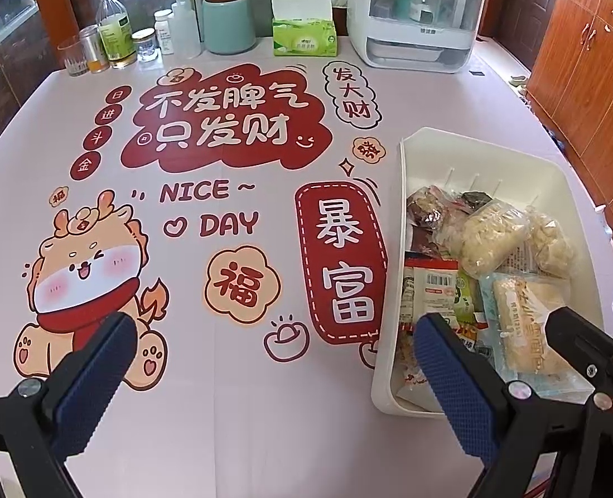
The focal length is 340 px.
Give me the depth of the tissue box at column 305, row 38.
Roughly 578 millimeters.

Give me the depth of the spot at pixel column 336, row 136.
Roughly 485 millimeters.

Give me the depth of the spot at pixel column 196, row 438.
Roughly 270 millimeters.

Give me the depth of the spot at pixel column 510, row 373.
Roughly 243 millimeters.

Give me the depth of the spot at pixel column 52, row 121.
Roughly 505 millimeters.

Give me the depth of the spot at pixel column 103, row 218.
Roughly 391 millimeters.

